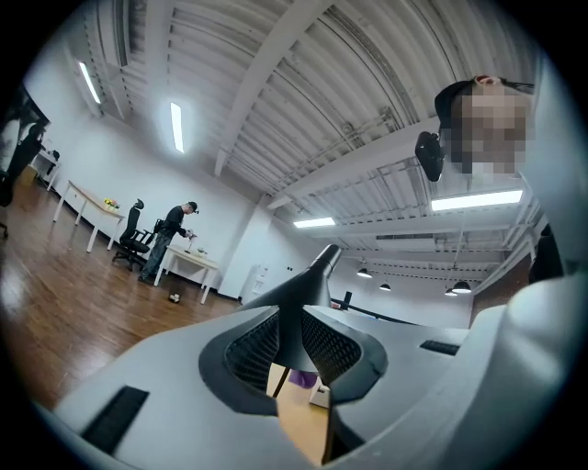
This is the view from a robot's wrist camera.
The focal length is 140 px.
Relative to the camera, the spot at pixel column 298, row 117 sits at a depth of 1.514 meters.
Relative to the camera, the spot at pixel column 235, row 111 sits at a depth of 1.386 meters.
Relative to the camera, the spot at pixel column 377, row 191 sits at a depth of 2.169 meters.
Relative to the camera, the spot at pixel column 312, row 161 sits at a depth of 2.123 meters.
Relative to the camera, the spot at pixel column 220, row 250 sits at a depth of 3.117 meters.
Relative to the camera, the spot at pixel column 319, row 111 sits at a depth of 1.358 meters.
